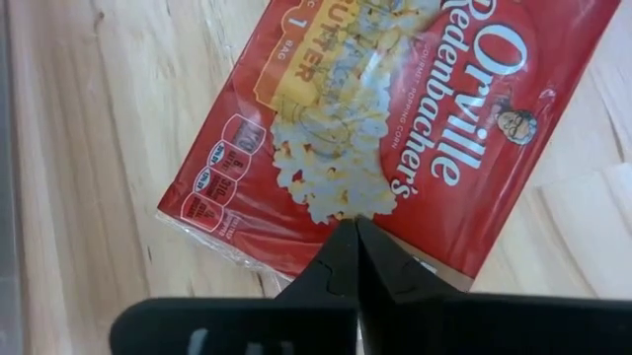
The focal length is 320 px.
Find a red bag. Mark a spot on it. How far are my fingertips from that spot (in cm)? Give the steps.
Where the fingertips would meet: pixel (352, 231), depth ≈ 10.9 cm
Red bag: pixel (393, 99), depth ≈ 11.4 cm
Ahead = object depth - fingertip depth = 11.4 - 10.9 = 0.5 cm
Right of the fingertips ≈ 1.6 cm
Down from the fingertips ≈ -4.7 cm
Straight-line distance = √(ahead² + right² + down²) = √(0.5² + 1.6² + (-4.7)²) = 5.0 cm
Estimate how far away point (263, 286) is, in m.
0.122
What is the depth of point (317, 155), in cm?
11.5
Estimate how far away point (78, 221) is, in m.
0.126
